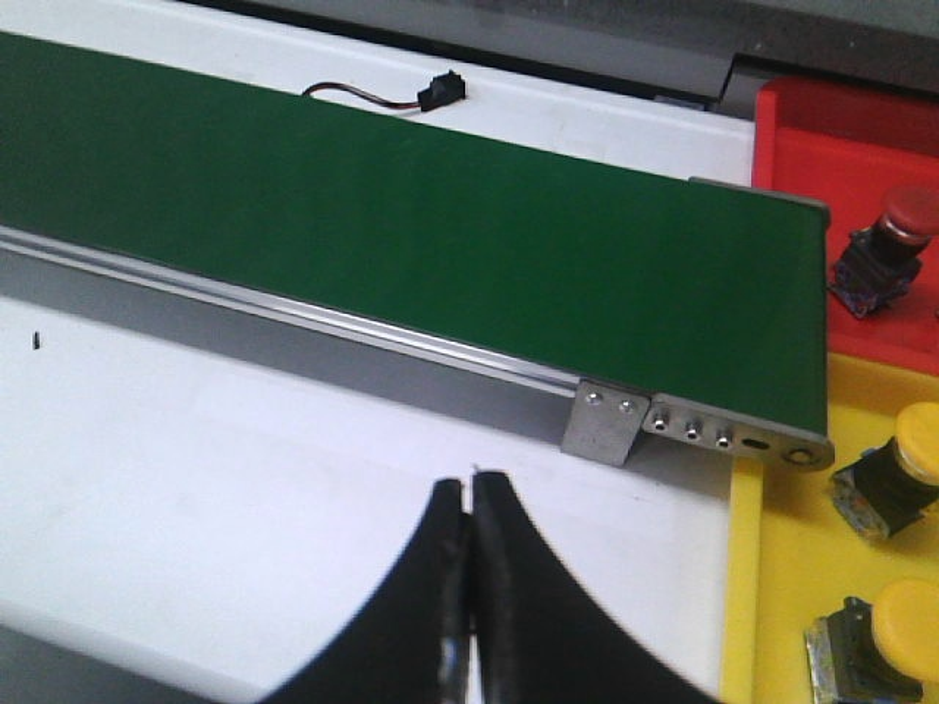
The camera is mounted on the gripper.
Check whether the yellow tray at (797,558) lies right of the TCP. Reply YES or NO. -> YES
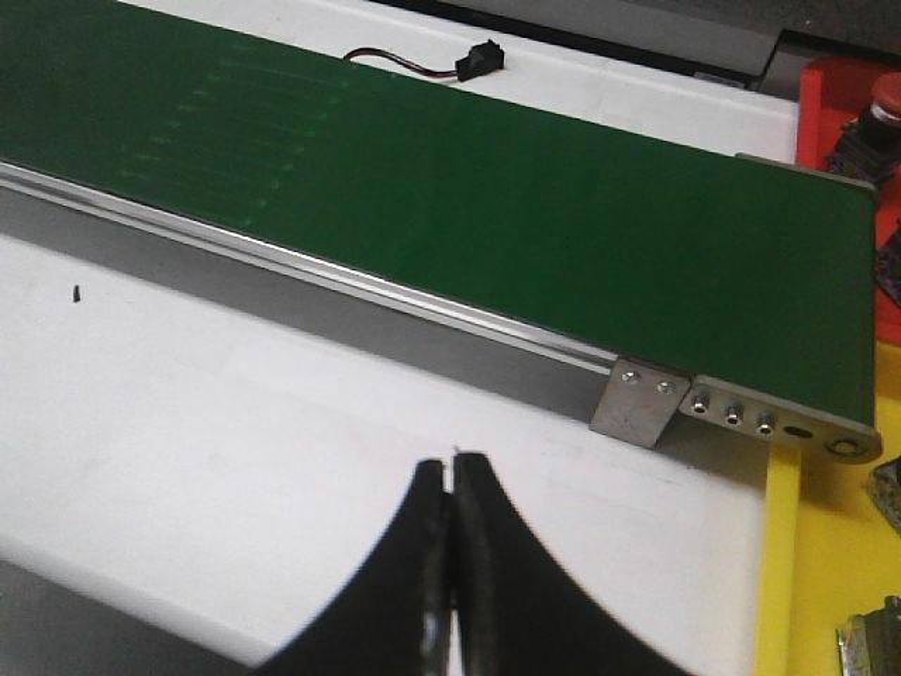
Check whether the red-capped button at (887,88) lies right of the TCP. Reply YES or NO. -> YES
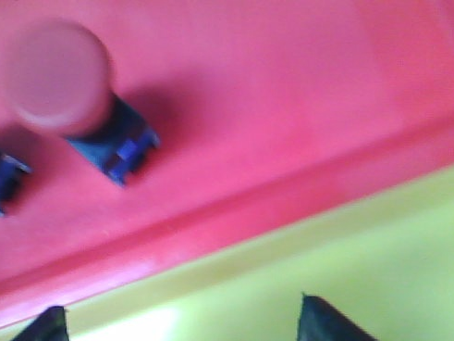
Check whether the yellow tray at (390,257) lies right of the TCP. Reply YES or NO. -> YES
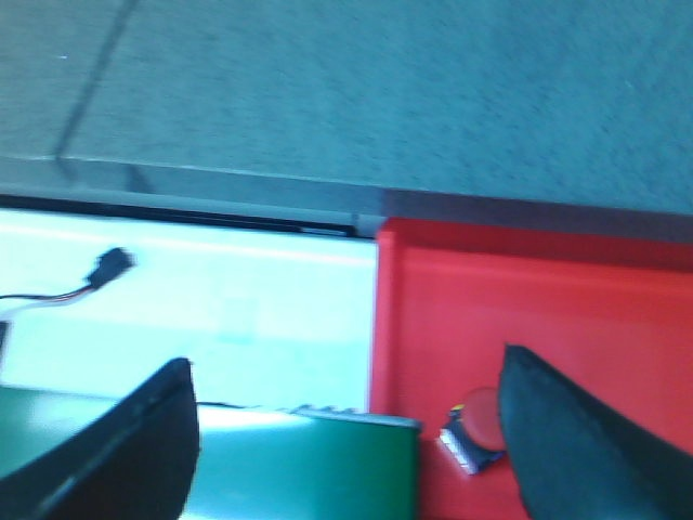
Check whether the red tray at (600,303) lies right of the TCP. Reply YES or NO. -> YES
